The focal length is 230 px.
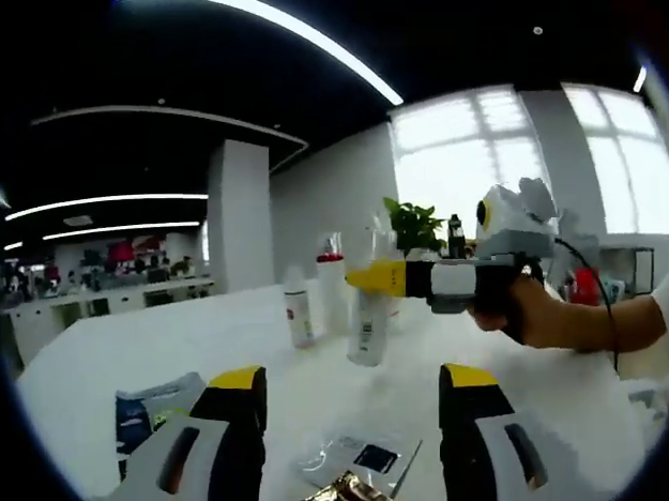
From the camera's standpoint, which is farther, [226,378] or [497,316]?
[497,316]

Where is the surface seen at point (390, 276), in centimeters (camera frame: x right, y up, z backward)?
(4.1, -1.9, -16.3)

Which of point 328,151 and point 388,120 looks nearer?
point 388,120

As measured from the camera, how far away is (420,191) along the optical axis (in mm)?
2230

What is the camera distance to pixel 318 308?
1.757 feet

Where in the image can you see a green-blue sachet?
[155, 407]

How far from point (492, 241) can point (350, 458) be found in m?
0.198

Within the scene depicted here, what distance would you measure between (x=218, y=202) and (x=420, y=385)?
9.639 ft

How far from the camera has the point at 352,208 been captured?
2.777m

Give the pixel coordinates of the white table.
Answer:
(123,359)

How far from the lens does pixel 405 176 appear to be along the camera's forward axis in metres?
2.331

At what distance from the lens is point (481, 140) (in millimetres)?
1758

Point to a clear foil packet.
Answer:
(359, 466)

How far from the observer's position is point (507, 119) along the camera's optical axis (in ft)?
4.995

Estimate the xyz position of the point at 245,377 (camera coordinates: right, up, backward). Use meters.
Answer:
(-0.042, -0.058, -0.088)

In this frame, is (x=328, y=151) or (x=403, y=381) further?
(x=328, y=151)

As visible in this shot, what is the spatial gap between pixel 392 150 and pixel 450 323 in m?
2.501

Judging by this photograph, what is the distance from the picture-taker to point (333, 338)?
32.9cm

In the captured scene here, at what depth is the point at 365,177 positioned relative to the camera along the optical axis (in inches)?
104.69

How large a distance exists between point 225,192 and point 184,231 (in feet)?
7.698
